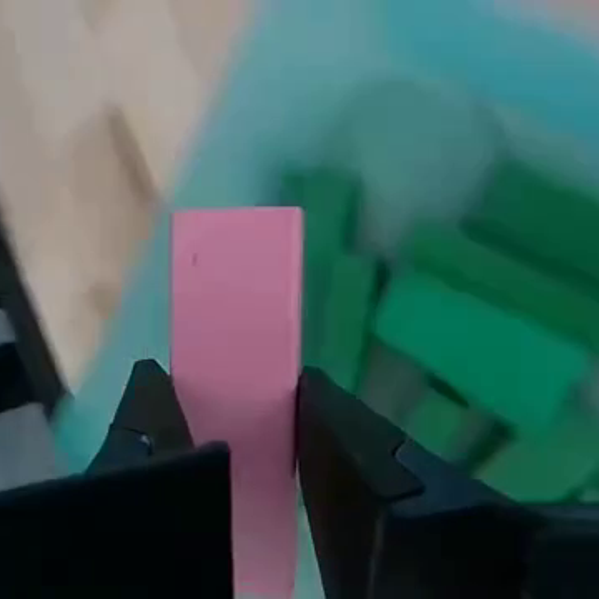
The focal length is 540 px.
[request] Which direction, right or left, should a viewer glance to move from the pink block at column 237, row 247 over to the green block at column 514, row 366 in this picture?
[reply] right
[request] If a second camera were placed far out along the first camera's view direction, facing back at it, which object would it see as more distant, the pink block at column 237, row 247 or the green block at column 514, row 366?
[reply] the pink block
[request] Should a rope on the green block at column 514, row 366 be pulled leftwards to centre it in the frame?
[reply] yes
